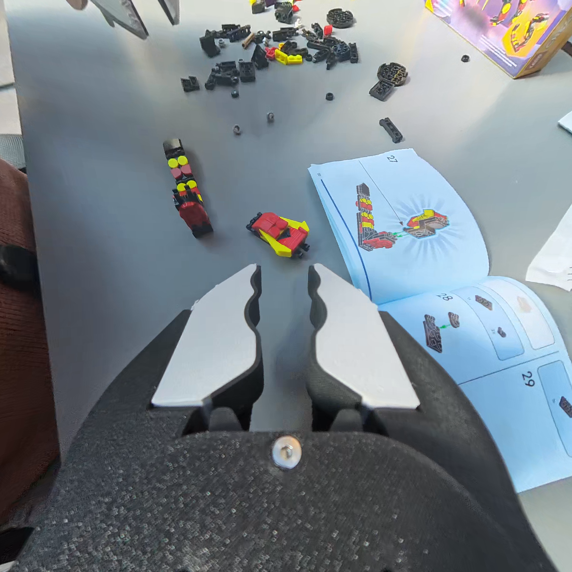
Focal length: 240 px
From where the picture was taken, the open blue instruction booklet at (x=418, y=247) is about 17.5 cm away.
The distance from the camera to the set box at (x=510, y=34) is 24.7 cm.
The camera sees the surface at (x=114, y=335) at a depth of 16.9 cm.
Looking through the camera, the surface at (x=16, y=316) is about 17.2 cm away.
